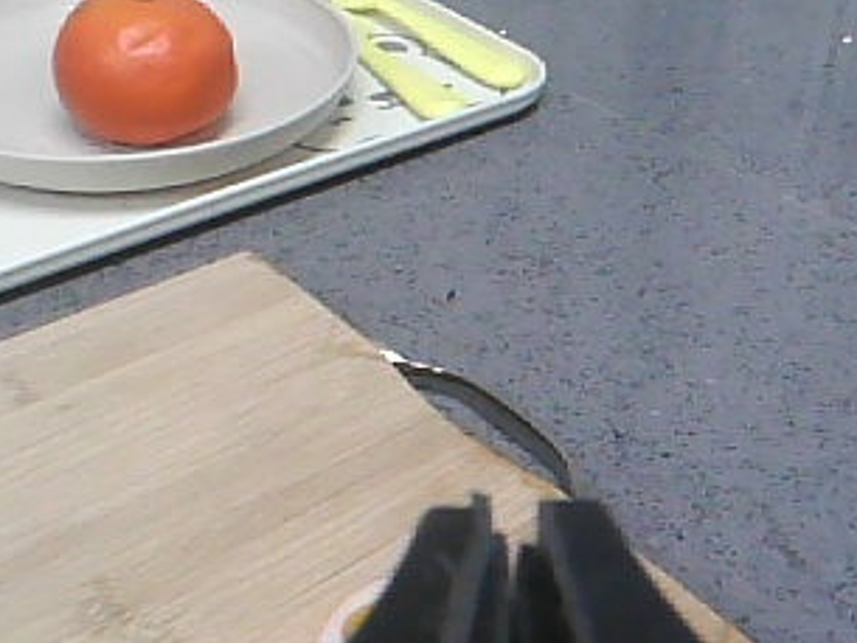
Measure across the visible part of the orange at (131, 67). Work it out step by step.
True size: about 7.0 cm
Opposite edges: (51, 67), (234, 67)
Size in the image = 234 - 51 = 183 px
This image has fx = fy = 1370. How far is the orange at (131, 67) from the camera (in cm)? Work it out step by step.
Depth = focal length * true size / size in the image = 1370 * 7.0 / 183 = 52.4 cm
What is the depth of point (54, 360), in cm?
43.2
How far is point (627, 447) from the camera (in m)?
0.433
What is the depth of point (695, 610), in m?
0.355
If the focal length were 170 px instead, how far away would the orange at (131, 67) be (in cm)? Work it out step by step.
Depth = focal length * true size / size in the image = 170 * 7.0 / 183 = 6.5 cm
